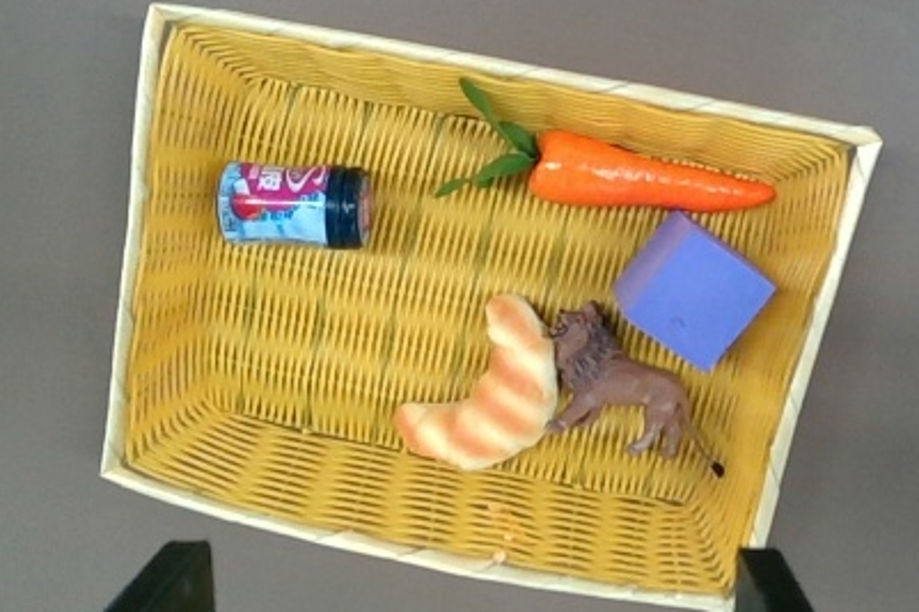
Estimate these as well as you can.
Query: Would the yellow basket go between two walls 200 millimetres apart?
Result: no
Query: distance from camera to the yellow basket, in millimetres? A rough figure will do. Don't use digits.
Result: five hundred two millimetres
